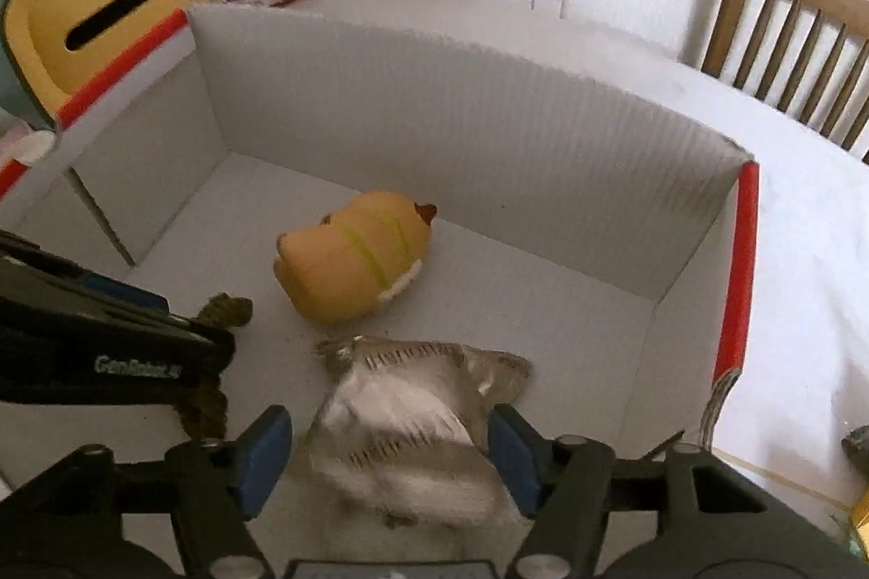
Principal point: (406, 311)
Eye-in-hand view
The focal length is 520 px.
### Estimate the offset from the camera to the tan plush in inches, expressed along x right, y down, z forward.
(-0.9, -0.5, 8.5)

